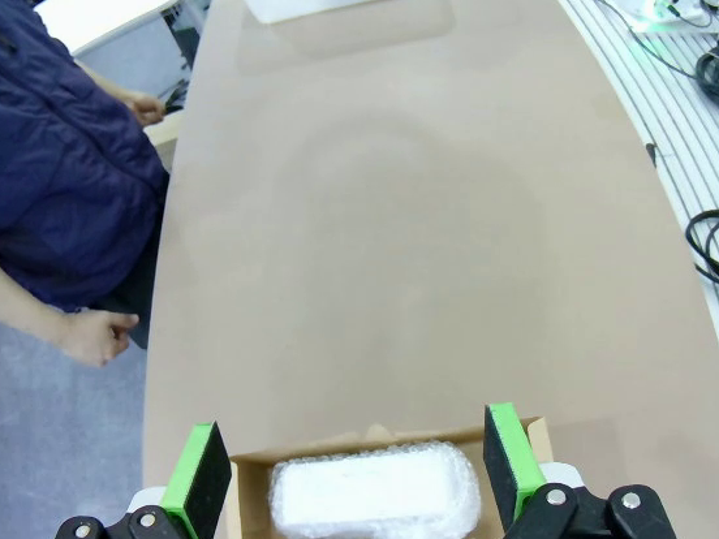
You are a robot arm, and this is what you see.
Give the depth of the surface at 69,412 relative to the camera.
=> 157.6 cm
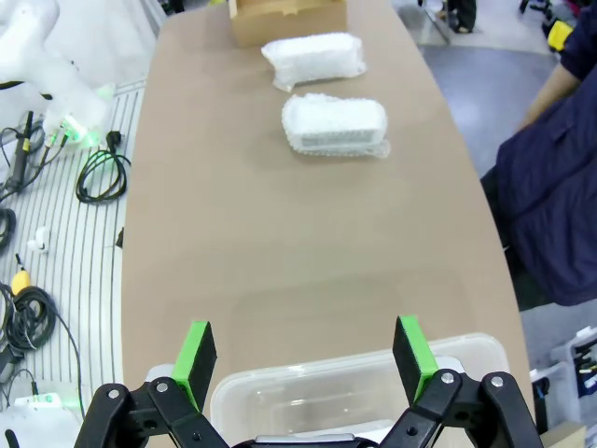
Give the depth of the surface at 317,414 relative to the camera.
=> 40.6 cm
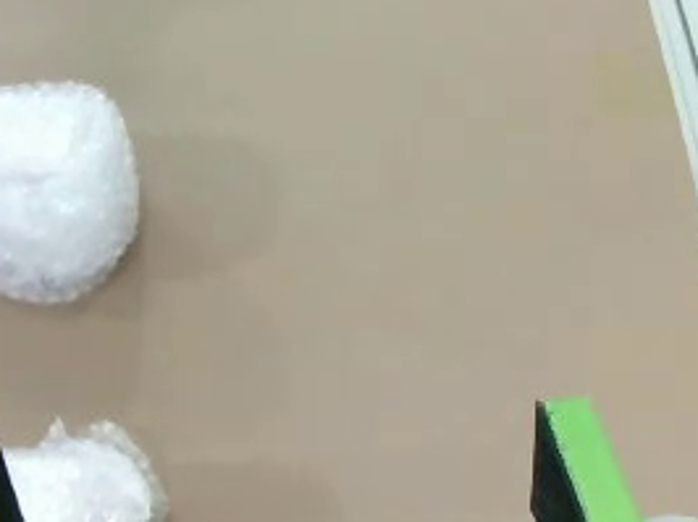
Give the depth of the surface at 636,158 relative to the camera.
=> 50.1 cm
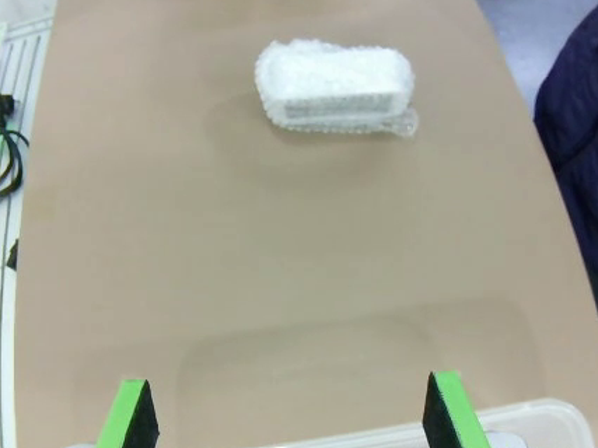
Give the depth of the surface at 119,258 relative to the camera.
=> 49.9 cm
